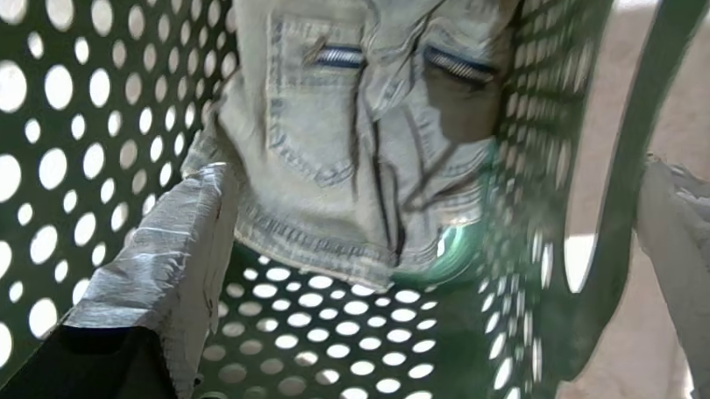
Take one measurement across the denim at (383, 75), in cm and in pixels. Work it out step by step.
Actual span ~ 19.7 cm
Edge pixels: (239, 50), (498, 96)
Span in pixels = sqrt((498 - 239)**2 + (96 - 50)**2) = 263 px
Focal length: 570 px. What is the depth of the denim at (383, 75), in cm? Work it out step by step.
Distance from the camera = focal length * actual span / span in pixels = 570 * 19.7 / 263 = 42.7 cm
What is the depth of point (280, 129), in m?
0.42
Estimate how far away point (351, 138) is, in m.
0.43
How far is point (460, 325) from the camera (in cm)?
39.8
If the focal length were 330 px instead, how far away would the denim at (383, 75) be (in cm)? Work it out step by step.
Distance from the camera = focal length * actual span / span in pixels = 330 * 19.7 / 263 = 24.7 cm
